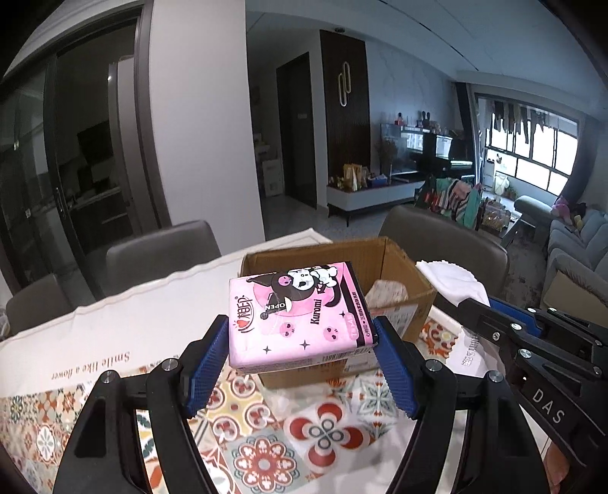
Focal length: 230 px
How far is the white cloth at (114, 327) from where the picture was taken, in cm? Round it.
40
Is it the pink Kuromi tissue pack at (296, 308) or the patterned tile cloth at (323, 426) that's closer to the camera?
pink Kuromi tissue pack
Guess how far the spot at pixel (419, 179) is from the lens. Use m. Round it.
2.91
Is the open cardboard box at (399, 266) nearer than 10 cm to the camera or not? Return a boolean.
false
